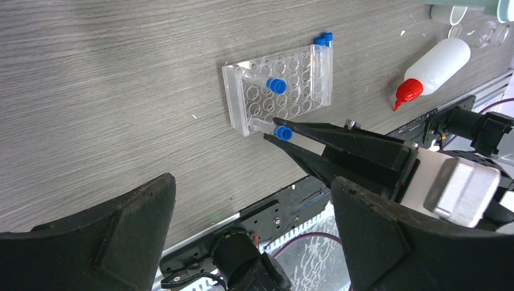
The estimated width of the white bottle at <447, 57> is 6 cm.
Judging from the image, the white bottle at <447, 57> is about 15 cm long.
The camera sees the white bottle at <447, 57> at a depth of 44 cm.
